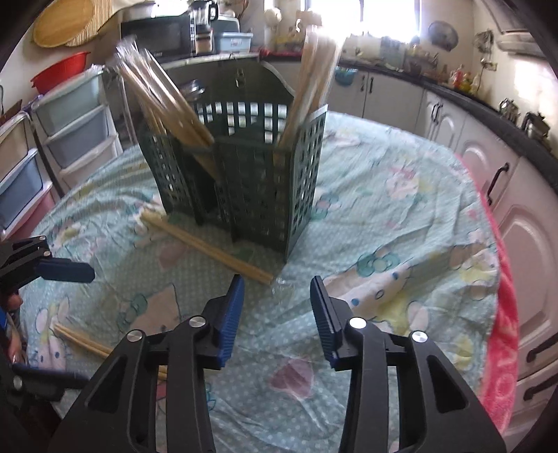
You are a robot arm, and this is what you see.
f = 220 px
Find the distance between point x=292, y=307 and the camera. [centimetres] 16.2 centimetres
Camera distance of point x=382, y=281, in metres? 0.169 metres
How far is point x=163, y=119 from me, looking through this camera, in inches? 5.6 inches
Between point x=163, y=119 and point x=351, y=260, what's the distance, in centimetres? 20.9 centimetres
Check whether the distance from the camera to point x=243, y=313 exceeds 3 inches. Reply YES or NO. YES
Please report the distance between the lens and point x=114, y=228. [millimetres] 225 millimetres
